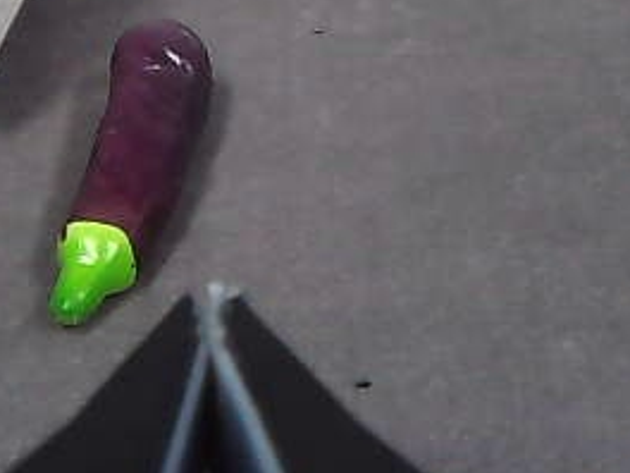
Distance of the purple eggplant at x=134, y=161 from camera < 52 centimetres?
yep
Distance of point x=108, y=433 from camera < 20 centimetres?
yep
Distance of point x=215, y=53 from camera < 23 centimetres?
nope
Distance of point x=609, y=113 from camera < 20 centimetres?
nope
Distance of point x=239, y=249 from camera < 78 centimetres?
yep
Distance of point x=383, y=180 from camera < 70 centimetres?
yep
